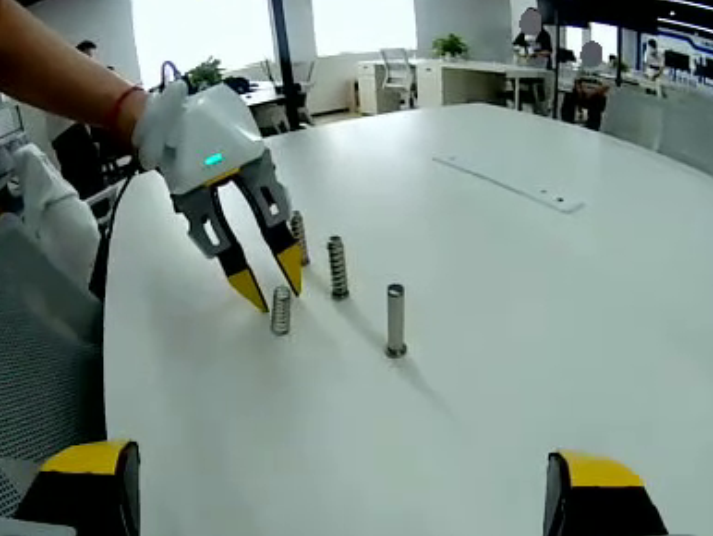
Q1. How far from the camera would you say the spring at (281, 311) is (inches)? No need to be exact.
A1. 13

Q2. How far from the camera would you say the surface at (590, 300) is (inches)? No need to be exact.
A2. 13

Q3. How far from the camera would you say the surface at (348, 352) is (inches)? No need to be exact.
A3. 12

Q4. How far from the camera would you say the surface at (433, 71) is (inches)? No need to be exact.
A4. 150

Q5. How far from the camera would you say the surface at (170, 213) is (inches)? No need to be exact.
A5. 22

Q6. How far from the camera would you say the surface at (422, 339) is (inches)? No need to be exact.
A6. 12

